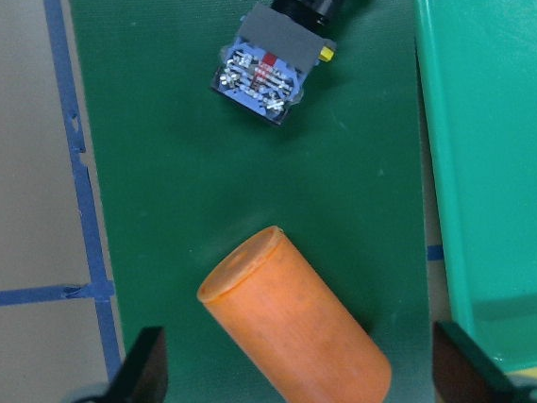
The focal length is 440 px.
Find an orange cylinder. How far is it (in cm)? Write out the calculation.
Position in the image: (265, 294)
Edge pixels: (258, 366), (338, 300)
Apparent span = √((338 - 258)² + (366 - 300)²) = 104 px
Physical span ≈ 4.3 cm
Distance = focal length × physical span / apparent span = 440 × 4.3 / 104 = 18.2 cm
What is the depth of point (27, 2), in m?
0.25
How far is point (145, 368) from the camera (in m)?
0.12
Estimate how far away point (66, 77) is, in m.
0.26
